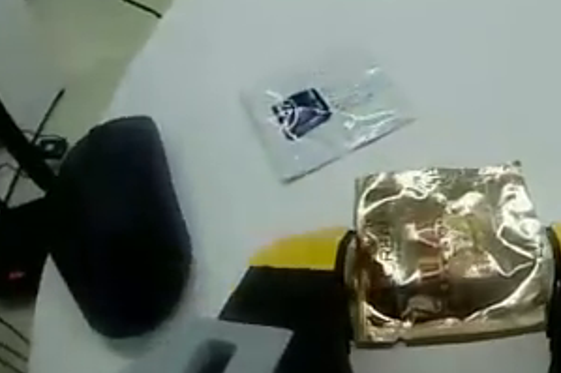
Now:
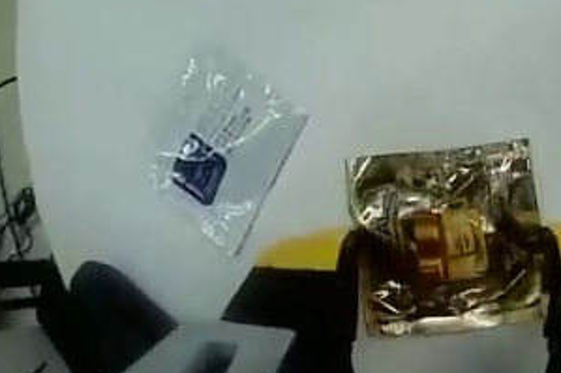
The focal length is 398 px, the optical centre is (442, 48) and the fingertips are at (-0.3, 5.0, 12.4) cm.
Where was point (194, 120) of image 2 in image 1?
[320, 84]
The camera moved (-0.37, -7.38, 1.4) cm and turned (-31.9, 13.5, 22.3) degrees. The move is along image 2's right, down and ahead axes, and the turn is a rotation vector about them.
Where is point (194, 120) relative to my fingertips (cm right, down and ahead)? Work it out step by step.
In image 1: (320, 84)
Lens distortion: large, but it mostly cancels out here
Corrected for the turn = (320, 84) rotated by (31.9, -13.5, -22.3) degrees = (173, -78)
Shift in y = -78 - 120 = -198 px
Pixels from centre = -78 - 48 = -126 px
Depth = (focal length * move down - pixels from centre * move ahead) / shift = (398 * (-7.38) - (-126) * 1.4) / (-198) = (-2937.24 - (-176.4)) / (-198) = -2760.84 / (-198) = 13.9 cm
Right of the camera ≈ -10.3 cm
Down from the camera ≈ 3.0 cm
Offset = (right, down, depth) - fingertips = (-10.3, 3.0, 13.9) - (-0.3, 5.0, 12.4) = (-10.0, -2.0, 1.5) cm
Between the fingers? no
